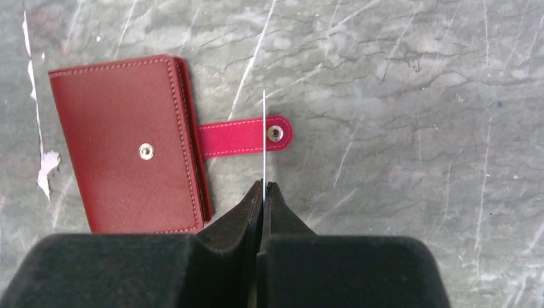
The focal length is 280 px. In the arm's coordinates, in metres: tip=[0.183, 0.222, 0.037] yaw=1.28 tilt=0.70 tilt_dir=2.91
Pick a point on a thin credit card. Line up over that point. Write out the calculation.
Thin credit card: at (264, 128)
Going straight down, the gripper lands at: (270, 173)
Offset right in the image: about -0.004 m
Offset up in the image: about 0.029 m
Image right, in the arm's axes = (cos(yaw), sin(yaw)) = (cos(1.28), sin(1.28)) = (0.287, 0.958)
Image up, in the arm's axes = (-sin(yaw), cos(yaw)) = (-0.958, 0.287)
Move = offset right * image right + offset up * image up = -0.004 * (0.287, 0.958) + 0.029 * (-0.958, 0.287) = (-0.029, 0.004) m
New position = tip + move = (0.183, 0.222) + (-0.029, 0.004) = (0.154, 0.226) m
Length of the move = sqrt((-0.029)^2 + 0.004^2) = 0.029 m
Already lined up (within 0.02 m)? 0.029 >= 0.02, so no
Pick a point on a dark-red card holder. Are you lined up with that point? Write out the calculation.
Dark-red card holder: at (122, 145)
Going straight down, the gripper lands at: (270, 173)
Offset right in the image: about -0.085 m
Offset up in the image: about 0.020 m
Image right, in the arm's axes = (cos(yaw), sin(yaw)) = (cos(1.28), sin(1.28)) = (0.287, 0.958)
Image up, in the arm's axes = (-sin(yaw), cos(yaw)) = (-0.958, 0.287)
Move = offset right * image right + offset up * image up = -0.085 * (0.287, 0.958) + 0.020 * (-0.958, 0.287) = (-0.044, -0.076) m
New position = tip + move = (0.183, 0.222) + (-0.044, -0.076) = (0.139, 0.146) m
Length of the move = sqrt((-0.044)^2 + (-0.076)^2) = 0.088 m
Lined up (within 0.02 m)? 0.088 >= 0.02, so no
